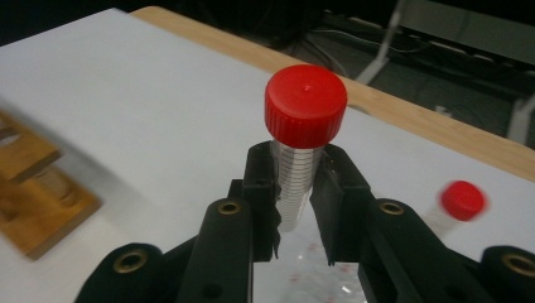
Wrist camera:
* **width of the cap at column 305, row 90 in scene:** 17 millimeters
